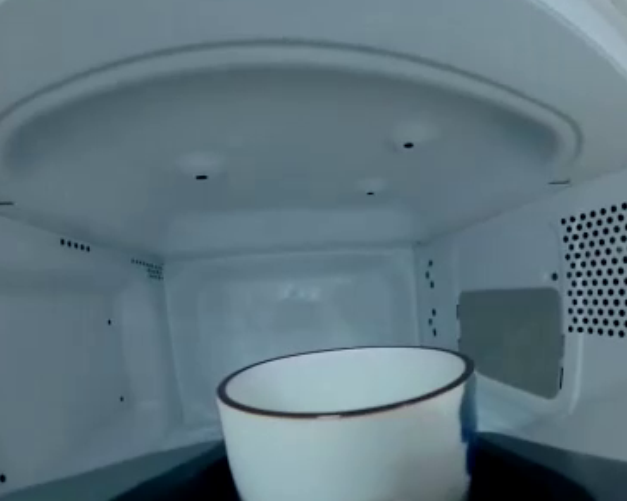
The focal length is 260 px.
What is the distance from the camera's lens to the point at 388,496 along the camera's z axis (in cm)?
3.9

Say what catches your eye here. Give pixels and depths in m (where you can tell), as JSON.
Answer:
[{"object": "perforated side wall", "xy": [619, 264]}, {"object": "cup", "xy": [347, 470], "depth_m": 0.041}]

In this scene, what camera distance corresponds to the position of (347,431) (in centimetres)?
4.3

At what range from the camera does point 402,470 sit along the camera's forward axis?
0.041m

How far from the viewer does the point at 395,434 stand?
0.043 meters

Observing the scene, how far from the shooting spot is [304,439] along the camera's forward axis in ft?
0.145

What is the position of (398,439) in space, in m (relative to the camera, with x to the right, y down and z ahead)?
(0.018, 0.039, 0.043)

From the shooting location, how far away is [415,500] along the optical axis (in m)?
0.040

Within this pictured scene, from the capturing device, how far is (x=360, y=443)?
0.042 metres

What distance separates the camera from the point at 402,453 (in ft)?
0.138
